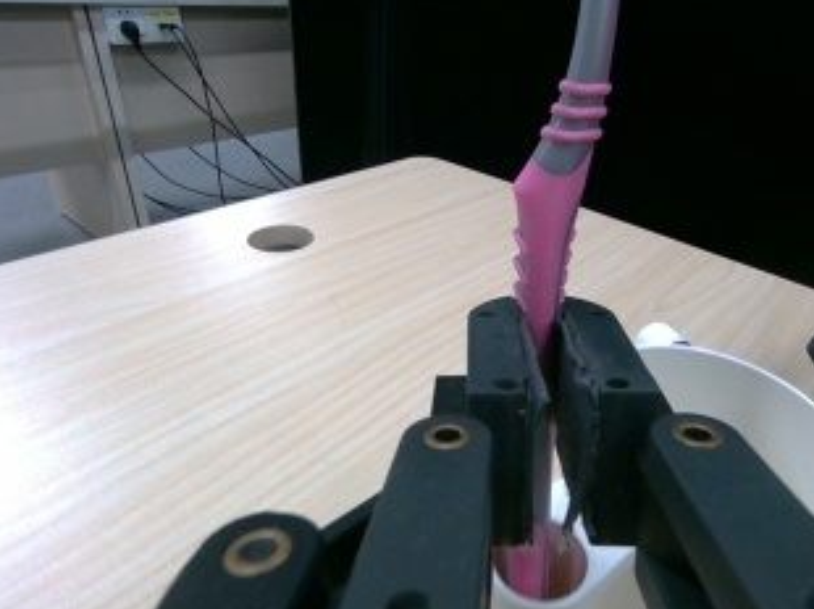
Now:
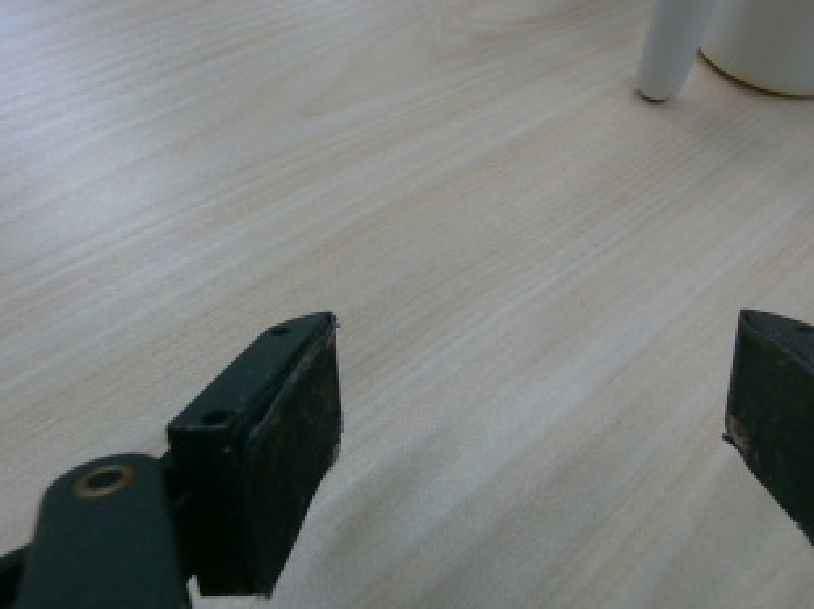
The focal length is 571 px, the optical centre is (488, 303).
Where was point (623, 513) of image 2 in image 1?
out of view
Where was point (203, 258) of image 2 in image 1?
out of view
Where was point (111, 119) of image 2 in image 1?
out of view
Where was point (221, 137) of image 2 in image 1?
out of view
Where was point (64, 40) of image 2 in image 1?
out of view
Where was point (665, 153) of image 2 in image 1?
out of view
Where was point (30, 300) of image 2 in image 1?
out of view
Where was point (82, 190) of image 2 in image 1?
out of view
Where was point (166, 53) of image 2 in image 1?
out of view
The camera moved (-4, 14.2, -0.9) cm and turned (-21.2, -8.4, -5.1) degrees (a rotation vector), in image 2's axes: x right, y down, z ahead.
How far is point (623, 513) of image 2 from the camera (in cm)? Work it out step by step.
Same point in image 1: out of view, so can't triangulate
Depth by eye ≈ 12.0 cm
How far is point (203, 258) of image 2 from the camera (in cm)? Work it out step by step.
Same point in image 1: out of view, so can't triangulate
Depth by eye ≈ 15.3 cm
